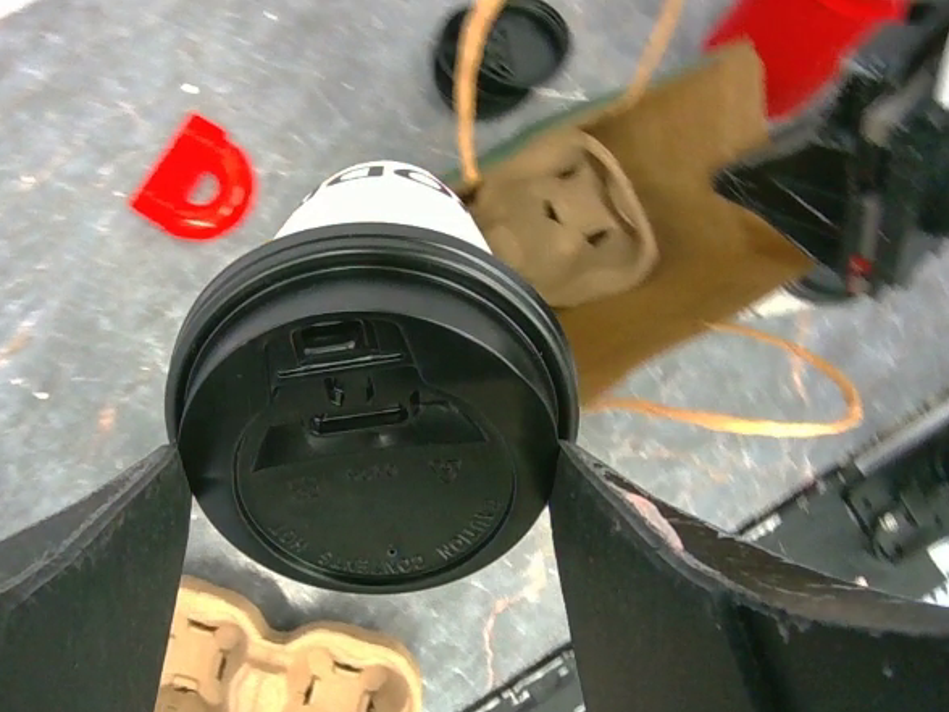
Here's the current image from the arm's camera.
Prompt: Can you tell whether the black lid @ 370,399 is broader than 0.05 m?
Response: Yes.

